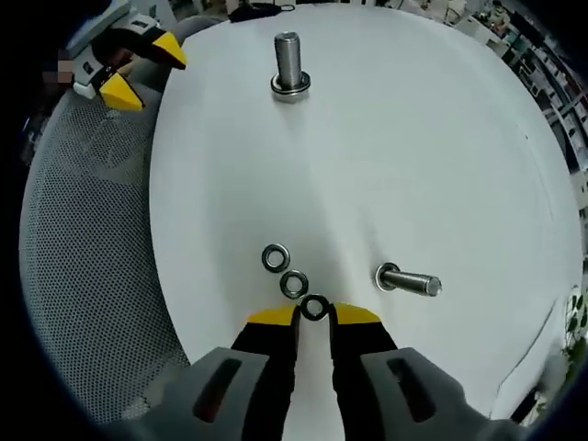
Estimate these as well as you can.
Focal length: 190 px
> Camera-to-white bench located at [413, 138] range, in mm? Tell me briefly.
The white bench located at [413, 138] sits about 148 mm away.
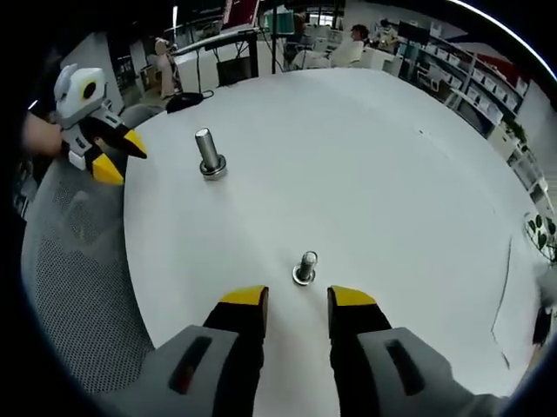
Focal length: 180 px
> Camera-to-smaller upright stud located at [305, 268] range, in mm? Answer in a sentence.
The smaller upright stud located at [305, 268] sits about 120 mm away.
